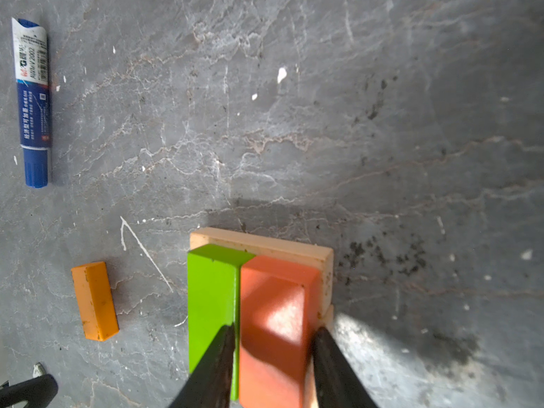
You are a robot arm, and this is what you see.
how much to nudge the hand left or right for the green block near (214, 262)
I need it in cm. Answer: 2.4 centimeters to the left.
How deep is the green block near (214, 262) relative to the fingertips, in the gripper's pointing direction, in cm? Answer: Roughly 1.8 centimeters ahead of the tips.
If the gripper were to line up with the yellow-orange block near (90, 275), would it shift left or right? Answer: Left, no doubt.
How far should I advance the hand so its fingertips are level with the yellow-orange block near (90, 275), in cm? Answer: Something like 8.2 centimeters.
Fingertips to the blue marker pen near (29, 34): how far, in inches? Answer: About 11.0 inches.
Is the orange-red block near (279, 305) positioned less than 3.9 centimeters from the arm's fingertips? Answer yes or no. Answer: yes
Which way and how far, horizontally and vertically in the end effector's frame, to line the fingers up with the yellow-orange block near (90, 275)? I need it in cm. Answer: You'd move 14.4 centimeters to the left and 4.5 centimeters down.
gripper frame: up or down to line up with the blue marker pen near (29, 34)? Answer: In gripper coordinates, the vertical direction toward the blue marker pen near (29, 34) is up.
